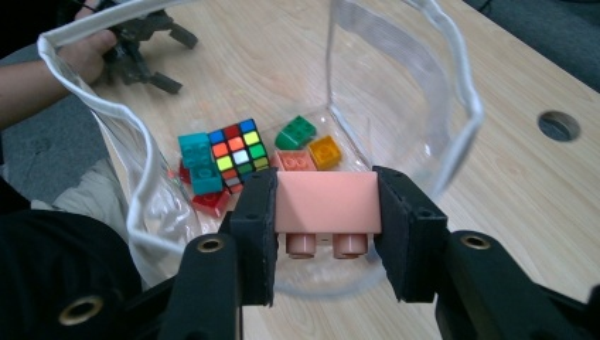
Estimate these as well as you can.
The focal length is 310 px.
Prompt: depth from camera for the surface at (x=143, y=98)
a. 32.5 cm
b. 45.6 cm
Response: b

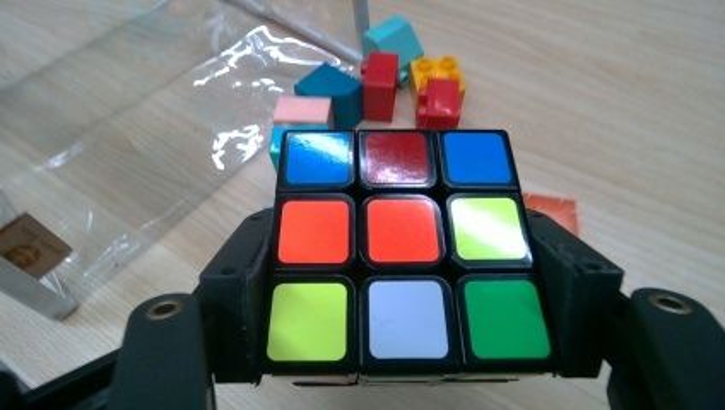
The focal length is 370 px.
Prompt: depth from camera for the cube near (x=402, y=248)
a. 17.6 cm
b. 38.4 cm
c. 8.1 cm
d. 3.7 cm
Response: c

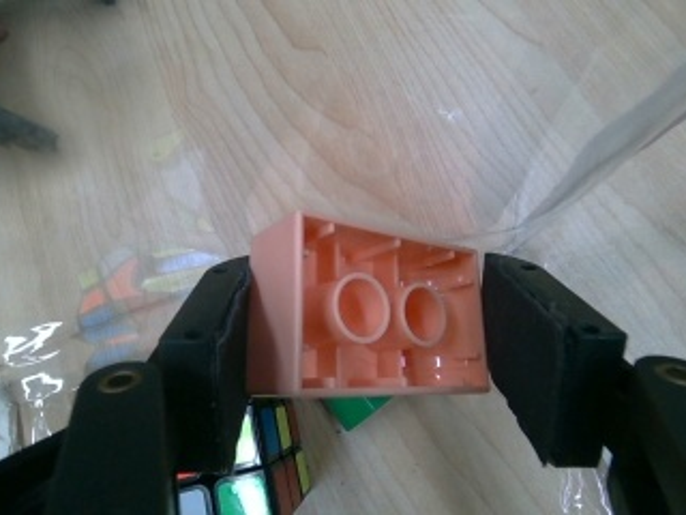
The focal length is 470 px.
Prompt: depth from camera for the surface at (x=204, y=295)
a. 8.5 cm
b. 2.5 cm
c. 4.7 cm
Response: a

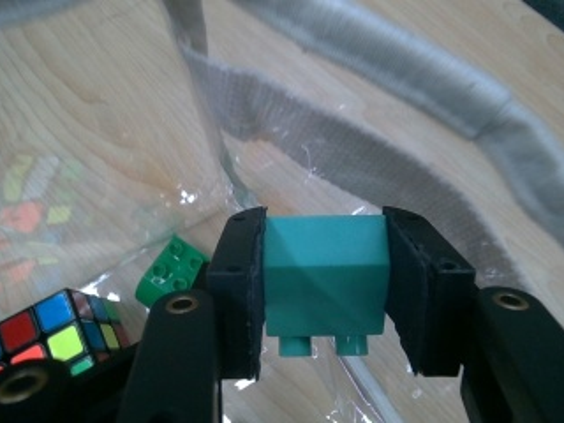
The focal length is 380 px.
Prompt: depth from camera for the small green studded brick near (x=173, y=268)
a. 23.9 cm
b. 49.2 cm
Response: a

